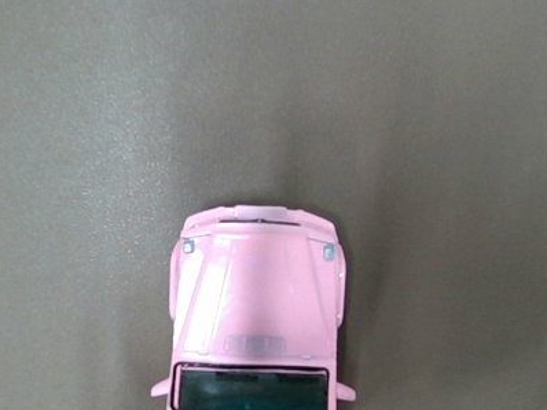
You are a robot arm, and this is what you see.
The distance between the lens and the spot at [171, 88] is 16.9cm.
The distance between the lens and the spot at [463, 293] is 17.5cm.
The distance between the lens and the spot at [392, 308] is 17.4cm.
